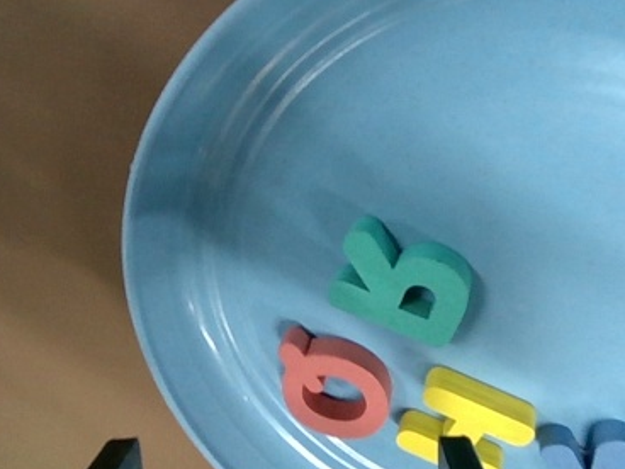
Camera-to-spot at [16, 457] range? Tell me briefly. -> 269 millimetres.
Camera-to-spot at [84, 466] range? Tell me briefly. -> 258 millimetres.
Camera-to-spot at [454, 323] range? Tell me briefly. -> 160 millimetres.
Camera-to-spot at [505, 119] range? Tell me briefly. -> 137 millimetres.
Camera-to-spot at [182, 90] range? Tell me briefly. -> 137 millimetres.
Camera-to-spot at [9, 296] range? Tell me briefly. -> 221 millimetres.
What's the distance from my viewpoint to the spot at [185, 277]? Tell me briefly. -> Depth: 173 millimetres.
